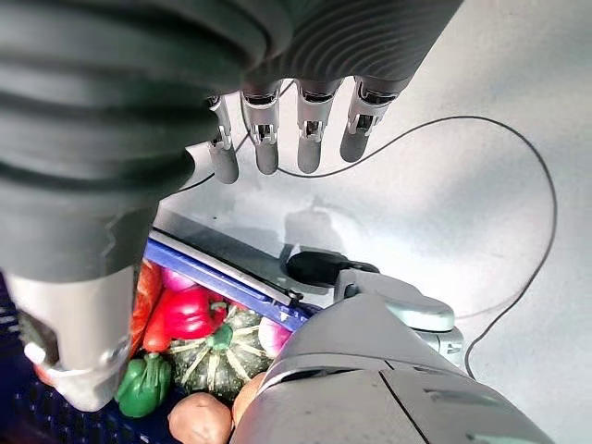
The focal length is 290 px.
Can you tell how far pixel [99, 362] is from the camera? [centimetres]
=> 7.4 cm.
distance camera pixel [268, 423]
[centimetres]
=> 12.0 cm.
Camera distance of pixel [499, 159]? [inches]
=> 22.1 in.
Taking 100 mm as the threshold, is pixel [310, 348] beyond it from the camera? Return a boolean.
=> True
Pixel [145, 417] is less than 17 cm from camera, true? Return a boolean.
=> False
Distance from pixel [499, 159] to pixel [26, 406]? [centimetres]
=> 84.8 cm.
